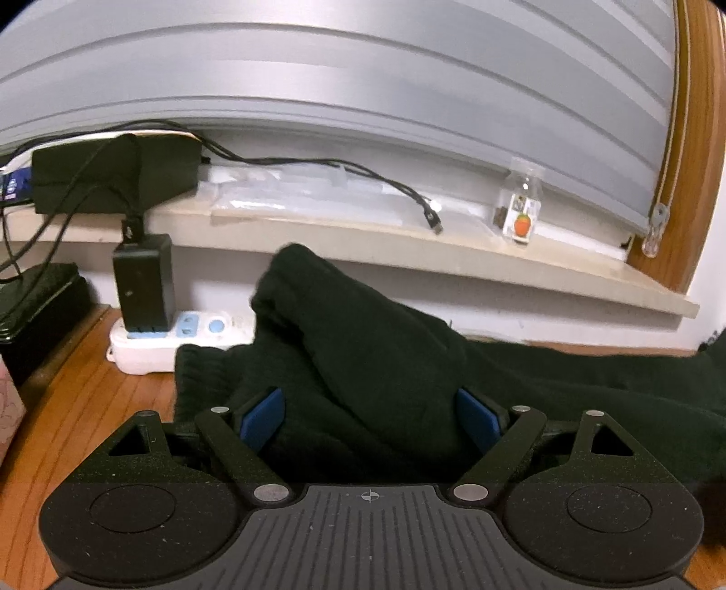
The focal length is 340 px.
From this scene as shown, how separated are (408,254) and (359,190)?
4.10 inches

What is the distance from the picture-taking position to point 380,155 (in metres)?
0.325

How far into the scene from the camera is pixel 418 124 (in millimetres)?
302

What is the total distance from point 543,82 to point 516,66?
40 mm

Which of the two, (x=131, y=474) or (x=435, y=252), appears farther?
(x=435, y=252)

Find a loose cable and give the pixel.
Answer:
[363, 174]

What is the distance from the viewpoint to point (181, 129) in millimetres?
251

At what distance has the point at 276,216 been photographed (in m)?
0.232

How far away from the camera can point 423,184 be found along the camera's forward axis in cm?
35.0

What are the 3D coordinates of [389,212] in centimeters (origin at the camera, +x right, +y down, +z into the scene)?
(1.6, -8.0, 28.1)

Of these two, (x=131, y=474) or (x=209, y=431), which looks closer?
(x=131, y=474)

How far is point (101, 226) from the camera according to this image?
201mm

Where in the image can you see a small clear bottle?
(521, 213)

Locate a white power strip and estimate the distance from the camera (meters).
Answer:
(150,344), 0.207 meters

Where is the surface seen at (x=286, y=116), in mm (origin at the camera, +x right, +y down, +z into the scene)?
(-79, -178, 275)

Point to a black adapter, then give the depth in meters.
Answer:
(145,285), 0.195 meters

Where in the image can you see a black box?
(113,172)

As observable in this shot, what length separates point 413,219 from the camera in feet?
0.922

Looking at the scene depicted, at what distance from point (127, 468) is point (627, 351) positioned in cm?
59.1

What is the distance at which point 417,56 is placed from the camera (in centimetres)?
26.6

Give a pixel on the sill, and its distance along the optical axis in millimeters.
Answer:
[408,245], 254 millimeters

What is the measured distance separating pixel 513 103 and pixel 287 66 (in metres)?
0.240
